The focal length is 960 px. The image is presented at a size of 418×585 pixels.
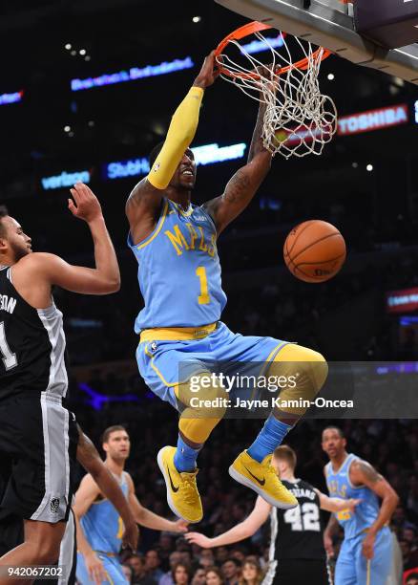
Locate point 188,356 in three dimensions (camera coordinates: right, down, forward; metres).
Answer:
(-0.10, 0.32, 4.85)

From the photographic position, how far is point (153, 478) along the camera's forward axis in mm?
14469

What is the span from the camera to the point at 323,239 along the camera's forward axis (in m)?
5.04

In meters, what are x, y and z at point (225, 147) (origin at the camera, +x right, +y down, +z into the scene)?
(0.31, -2.72, 18.09)

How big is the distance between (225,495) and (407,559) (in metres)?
4.05

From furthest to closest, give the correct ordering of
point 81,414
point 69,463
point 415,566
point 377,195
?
point 377,195, point 81,414, point 415,566, point 69,463

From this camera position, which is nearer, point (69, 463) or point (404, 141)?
point (69, 463)

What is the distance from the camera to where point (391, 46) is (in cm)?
489

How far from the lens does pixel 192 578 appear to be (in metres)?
9.30

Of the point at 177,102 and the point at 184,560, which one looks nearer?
the point at 184,560

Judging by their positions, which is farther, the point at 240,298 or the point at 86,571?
the point at 240,298

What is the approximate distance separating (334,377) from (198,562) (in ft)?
21.3

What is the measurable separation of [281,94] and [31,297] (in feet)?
6.89

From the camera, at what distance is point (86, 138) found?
857 inches

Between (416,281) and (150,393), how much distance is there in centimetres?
539

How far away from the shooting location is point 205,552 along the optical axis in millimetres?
10438

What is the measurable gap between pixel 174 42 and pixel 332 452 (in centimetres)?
1462

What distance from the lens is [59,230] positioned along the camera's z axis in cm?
2445

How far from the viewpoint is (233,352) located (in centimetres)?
493

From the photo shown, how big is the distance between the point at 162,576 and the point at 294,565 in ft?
9.61

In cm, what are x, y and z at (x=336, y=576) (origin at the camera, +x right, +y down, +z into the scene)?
(112, 250, 846)

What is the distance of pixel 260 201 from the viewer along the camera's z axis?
73.7ft

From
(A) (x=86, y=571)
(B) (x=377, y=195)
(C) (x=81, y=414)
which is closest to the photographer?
(A) (x=86, y=571)
